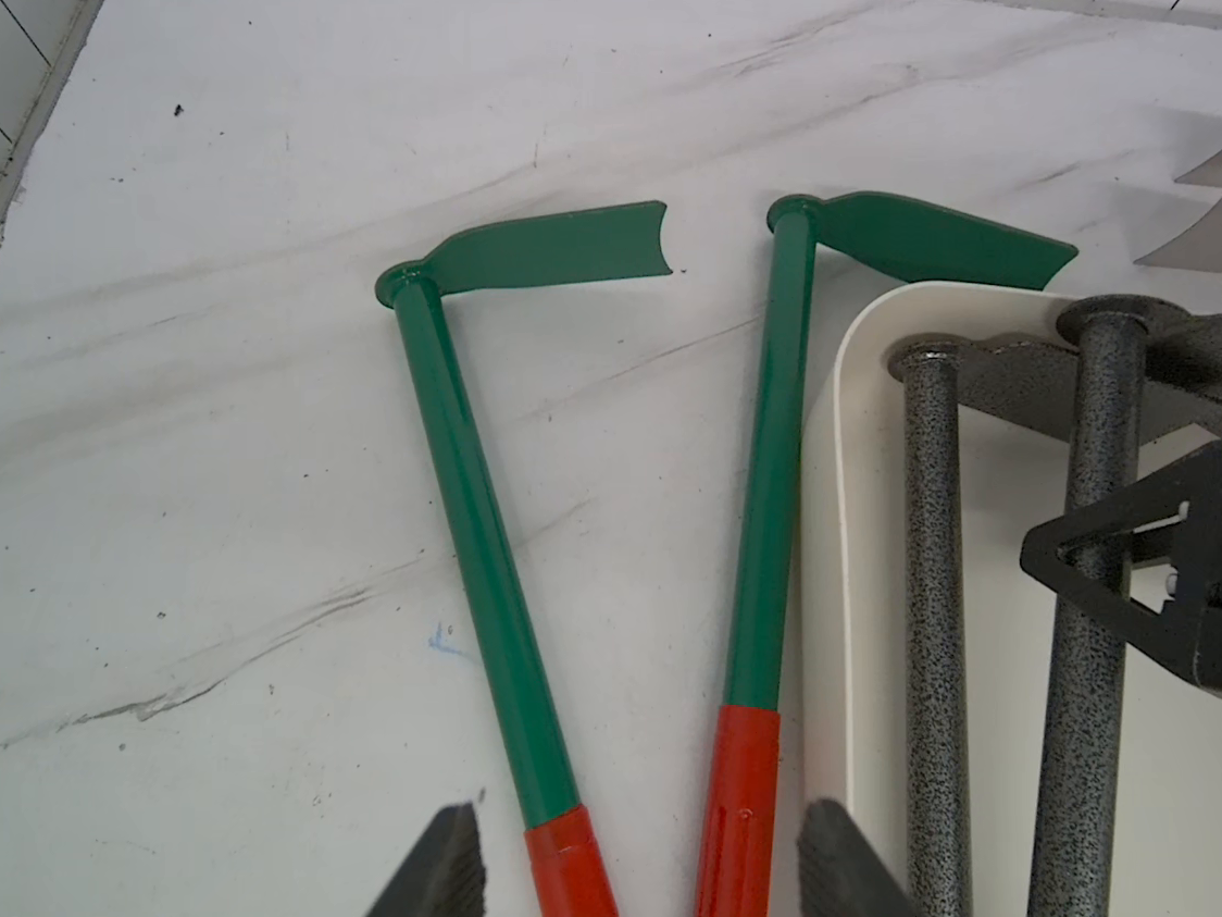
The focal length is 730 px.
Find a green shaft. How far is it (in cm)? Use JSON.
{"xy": [545, 780], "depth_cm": 26.7}
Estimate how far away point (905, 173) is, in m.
0.416
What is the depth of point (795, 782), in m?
0.287
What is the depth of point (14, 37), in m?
0.405
